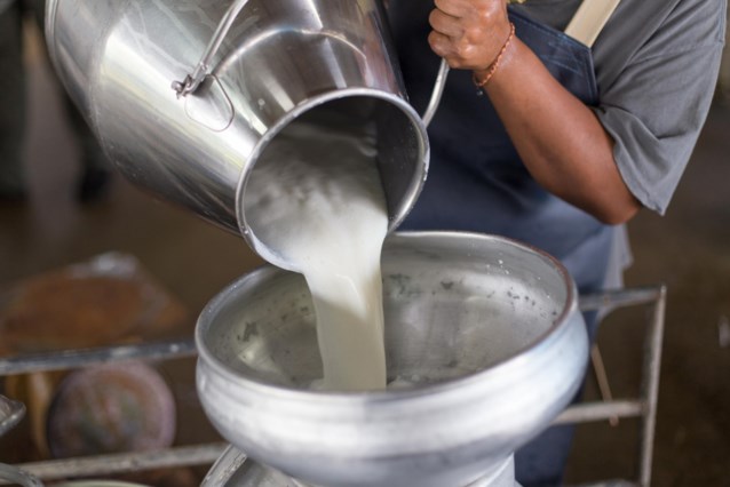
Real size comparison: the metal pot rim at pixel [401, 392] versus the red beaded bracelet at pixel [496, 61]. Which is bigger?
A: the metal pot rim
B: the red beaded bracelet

A: the metal pot rim

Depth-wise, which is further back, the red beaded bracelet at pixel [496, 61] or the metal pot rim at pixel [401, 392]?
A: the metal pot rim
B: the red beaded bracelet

B: the red beaded bracelet

